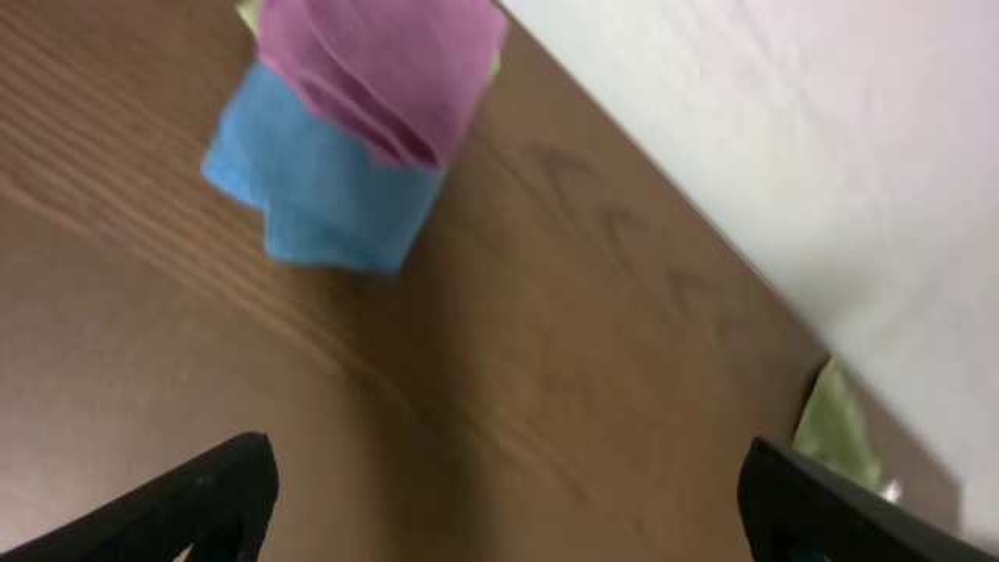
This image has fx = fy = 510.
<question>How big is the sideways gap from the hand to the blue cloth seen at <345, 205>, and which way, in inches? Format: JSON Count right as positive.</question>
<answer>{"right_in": -3.8}</answer>
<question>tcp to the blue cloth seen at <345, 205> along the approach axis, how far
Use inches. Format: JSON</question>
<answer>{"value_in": 9.1}</answer>
